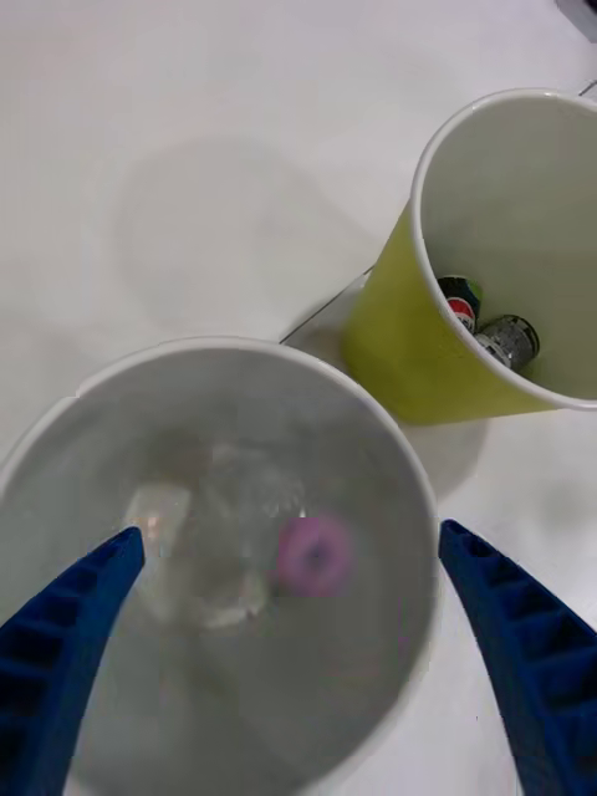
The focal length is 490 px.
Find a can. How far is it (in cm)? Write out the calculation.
Location: (510, 341)
Opposite edges: (492, 321), (531, 360)
Size in pixels = sqrt((531 - 492)^2 + (360 - 321)^2) = 55 px
Real size: about 5.0 cm
Distance = focal length * real size / size in pixels = 490 * 5.0 / 55 = 44.5 cm
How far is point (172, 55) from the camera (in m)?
0.51
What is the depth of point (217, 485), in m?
0.39
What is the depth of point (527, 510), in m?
0.49
